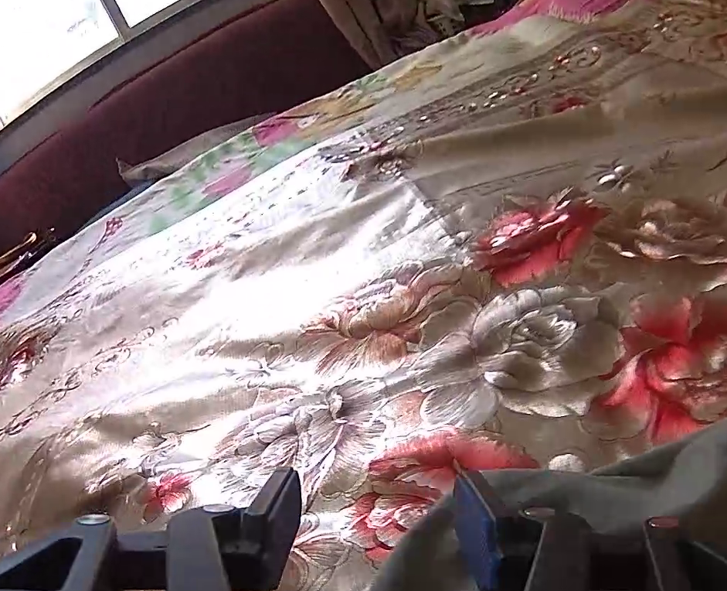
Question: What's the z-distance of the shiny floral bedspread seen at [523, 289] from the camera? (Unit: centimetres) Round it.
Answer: 32 centimetres

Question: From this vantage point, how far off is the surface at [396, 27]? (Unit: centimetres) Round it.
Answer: 202 centimetres

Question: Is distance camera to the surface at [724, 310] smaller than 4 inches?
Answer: no

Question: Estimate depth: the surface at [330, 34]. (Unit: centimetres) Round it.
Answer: 198 centimetres

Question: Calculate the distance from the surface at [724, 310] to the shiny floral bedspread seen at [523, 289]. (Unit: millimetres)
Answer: 117 millimetres

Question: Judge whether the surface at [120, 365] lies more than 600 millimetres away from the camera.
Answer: no

